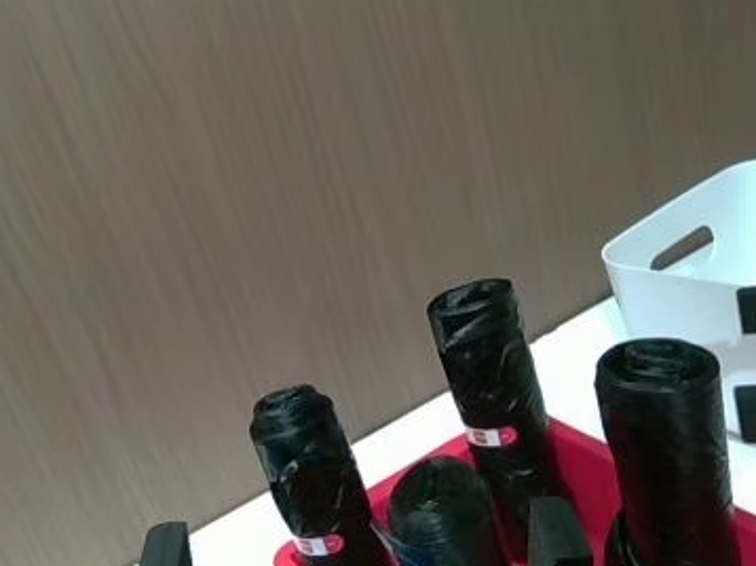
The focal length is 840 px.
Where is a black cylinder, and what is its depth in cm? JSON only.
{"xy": [307, 457], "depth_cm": 38.1}
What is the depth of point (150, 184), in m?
0.545
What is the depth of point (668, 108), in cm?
73.6
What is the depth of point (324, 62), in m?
0.583
